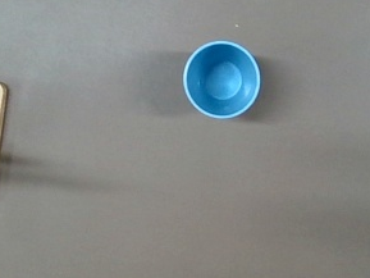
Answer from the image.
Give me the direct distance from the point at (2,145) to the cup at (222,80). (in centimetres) Close to 29.2 centimetres.
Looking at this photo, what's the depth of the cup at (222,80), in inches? Roughly 24.0 inches.
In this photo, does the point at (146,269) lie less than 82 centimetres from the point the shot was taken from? yes
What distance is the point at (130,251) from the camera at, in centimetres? That's 64.4 centimetres.
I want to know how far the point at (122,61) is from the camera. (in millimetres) Roughly 619 millimetres.
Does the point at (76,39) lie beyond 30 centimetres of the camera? yes
